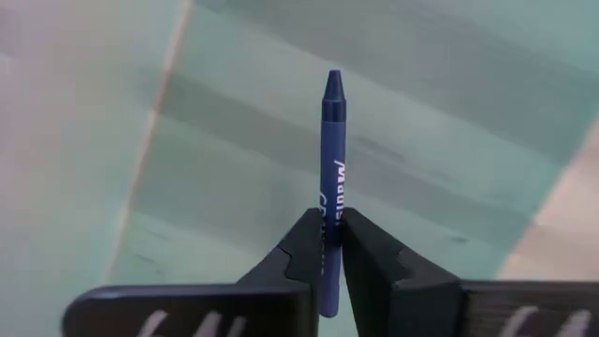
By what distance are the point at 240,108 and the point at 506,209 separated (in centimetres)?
12.4

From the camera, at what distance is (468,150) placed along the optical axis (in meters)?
0.127

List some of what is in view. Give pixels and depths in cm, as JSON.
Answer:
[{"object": "dark blue crayon", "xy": [329, 160], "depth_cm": 9.3}]

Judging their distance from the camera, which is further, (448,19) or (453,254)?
(453,254)

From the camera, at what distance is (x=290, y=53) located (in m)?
0.115

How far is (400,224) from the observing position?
13.5 cm

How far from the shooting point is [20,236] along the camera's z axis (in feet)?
0.435

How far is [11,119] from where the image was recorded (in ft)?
0.394

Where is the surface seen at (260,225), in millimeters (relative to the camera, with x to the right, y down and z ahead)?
(-20, 24, 133)

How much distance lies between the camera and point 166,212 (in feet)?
0.429

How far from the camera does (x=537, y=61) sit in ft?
0.390

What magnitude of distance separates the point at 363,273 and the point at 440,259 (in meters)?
0.079

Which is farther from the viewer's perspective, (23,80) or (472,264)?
(472,264)

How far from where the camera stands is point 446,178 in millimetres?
130

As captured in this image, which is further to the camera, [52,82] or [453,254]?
[453,254]

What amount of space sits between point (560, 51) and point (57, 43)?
0.638 ft

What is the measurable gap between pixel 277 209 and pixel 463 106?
8.8 centimetres

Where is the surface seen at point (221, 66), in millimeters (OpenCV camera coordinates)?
(-32, -39, 116)
